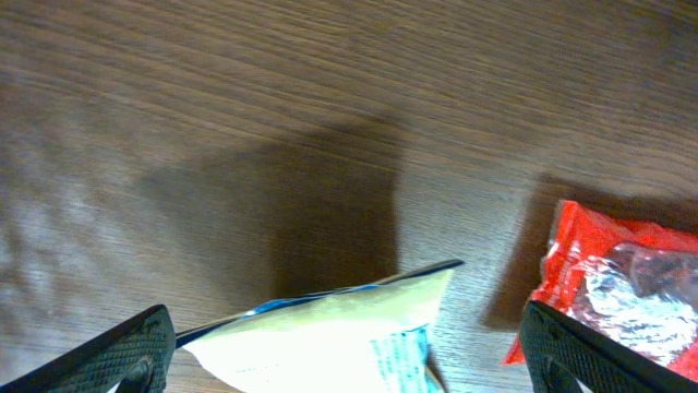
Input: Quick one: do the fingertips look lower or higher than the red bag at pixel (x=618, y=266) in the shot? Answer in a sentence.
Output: In the shot, the fingertips appear lower than the red bag at pixel (x=618, y=266).
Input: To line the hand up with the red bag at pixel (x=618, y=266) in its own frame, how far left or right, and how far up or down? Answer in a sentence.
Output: Go 5.7 inches to the right and 1.7 inches down.
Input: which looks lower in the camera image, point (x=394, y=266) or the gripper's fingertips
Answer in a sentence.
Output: The gripper's fingertips are lower in the camera image.
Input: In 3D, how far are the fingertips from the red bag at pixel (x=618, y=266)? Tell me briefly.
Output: Distance from the fingertips to the red bag: 6.8 inches.
